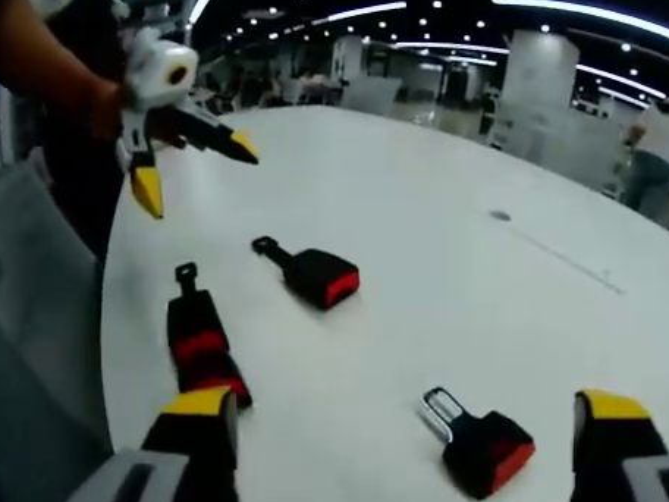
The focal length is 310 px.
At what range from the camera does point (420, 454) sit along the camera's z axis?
0.17m

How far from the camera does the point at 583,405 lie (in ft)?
0.23

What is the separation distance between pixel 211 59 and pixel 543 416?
642.9 centimetres

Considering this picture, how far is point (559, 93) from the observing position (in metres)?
3.36

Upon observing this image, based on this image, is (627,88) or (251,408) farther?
(627,88)

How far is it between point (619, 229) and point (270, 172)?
0.81 meters

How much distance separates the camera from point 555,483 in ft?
0.41

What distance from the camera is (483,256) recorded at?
0.37 metres

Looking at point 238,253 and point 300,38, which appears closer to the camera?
point 238,253

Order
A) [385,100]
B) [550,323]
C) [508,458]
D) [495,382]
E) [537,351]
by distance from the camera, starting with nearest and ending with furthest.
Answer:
[508,458] < [495,382] < [537,351] < [550,323] < [385,100]

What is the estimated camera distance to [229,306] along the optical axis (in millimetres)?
290

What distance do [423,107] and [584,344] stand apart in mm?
5884

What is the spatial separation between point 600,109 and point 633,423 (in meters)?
6.20

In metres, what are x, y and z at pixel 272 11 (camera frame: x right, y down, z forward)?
(-1.483, -4.637, 4.665)

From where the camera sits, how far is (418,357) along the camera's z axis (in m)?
0.24

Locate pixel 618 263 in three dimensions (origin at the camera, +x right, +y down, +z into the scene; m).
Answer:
(0.480, 0.017, 0.367)

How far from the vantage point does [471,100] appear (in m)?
4.70

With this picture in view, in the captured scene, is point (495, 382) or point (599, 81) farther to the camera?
point (599, 81)

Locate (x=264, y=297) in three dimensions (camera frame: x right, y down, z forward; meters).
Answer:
(-0.070, 0.045, 0.301)

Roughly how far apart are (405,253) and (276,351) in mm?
207

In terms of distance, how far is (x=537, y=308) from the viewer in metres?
0.28

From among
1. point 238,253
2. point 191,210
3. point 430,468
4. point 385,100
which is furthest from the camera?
point 385,100

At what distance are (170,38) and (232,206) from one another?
3861mm
